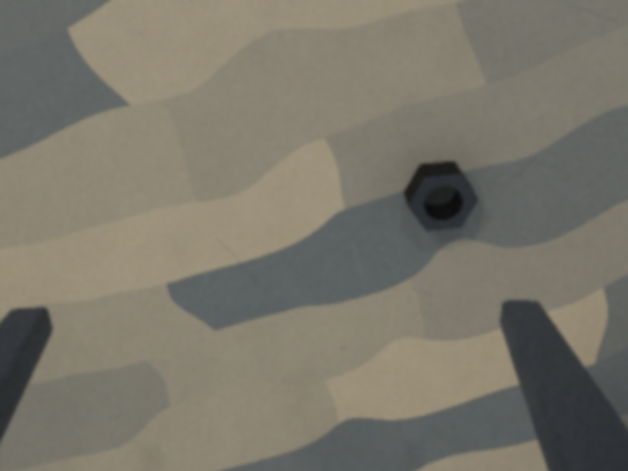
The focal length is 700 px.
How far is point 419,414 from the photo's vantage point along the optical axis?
277mm

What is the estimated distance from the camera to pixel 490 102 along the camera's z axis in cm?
21.2

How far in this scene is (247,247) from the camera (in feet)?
0.777

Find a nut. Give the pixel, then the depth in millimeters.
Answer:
(443, 211), 226 millimeters

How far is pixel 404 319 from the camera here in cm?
25.4

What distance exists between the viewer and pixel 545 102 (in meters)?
0.213

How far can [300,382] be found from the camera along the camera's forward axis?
267mm
